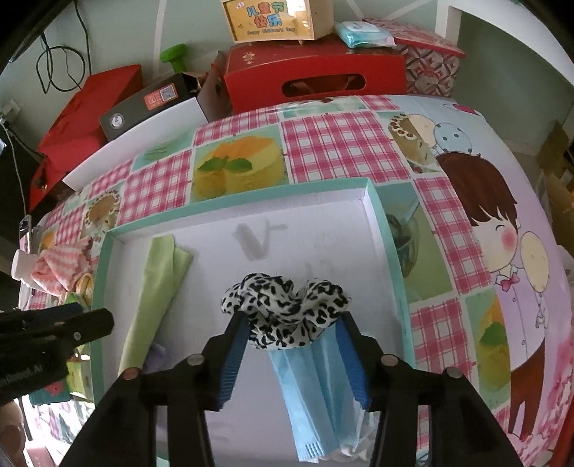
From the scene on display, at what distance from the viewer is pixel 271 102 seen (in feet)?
1.15

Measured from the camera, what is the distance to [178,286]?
190mm

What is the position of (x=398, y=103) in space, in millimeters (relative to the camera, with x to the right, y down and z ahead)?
(162, -196, 270)

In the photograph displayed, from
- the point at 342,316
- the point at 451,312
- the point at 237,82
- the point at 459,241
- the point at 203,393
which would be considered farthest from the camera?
the point at 237,82

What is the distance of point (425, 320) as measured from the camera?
148 mm

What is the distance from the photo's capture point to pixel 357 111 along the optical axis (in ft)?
0.87

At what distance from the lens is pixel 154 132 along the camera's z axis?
0.33 meters

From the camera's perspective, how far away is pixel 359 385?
6.8 cm

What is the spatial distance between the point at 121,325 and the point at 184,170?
0.20 m

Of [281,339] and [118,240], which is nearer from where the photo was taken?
[281,339]

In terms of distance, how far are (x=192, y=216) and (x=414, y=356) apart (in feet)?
0.73

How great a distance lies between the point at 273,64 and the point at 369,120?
0.20 metres

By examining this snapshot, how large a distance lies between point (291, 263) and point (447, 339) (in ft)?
0.48

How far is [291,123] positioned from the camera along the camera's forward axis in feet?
0.88

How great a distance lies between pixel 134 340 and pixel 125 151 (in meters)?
0.36

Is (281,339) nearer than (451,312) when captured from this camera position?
Yes

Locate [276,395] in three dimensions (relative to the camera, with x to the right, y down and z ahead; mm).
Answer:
(-9, 120, 140)

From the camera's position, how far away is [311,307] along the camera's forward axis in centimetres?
11.7

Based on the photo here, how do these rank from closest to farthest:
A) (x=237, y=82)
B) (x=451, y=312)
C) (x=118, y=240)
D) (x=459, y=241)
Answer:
1. (x=451, y=312)
2. (x=459, y=241)
3. (x=118, y=240)
4. (x=237, y=82)

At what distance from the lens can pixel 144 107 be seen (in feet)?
0.97

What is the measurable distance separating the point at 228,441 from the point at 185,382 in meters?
0.13

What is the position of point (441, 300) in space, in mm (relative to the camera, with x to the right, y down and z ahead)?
(128, 52, 151)

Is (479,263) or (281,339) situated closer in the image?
(281,339)
